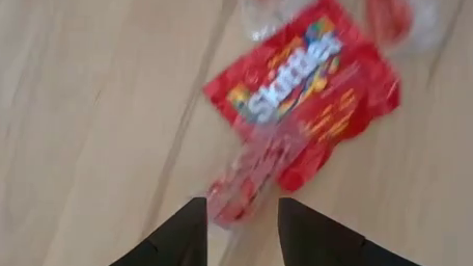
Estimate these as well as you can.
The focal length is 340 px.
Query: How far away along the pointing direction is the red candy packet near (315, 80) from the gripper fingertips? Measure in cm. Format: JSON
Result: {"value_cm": 7.7}
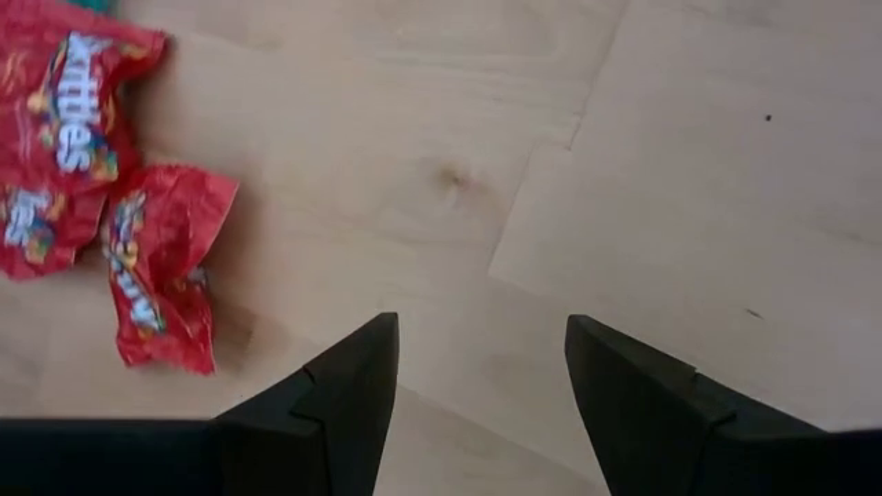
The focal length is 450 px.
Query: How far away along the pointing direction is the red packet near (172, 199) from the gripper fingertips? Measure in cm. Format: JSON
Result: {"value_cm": 5.9}
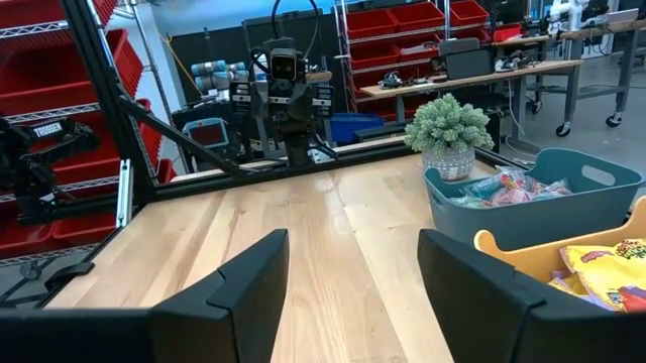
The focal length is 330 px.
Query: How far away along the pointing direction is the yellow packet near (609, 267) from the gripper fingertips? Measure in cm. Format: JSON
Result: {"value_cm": 13.3}
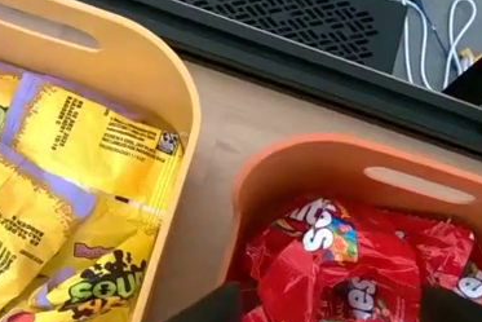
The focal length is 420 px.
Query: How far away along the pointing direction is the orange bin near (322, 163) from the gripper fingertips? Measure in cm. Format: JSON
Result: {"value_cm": 6.8}
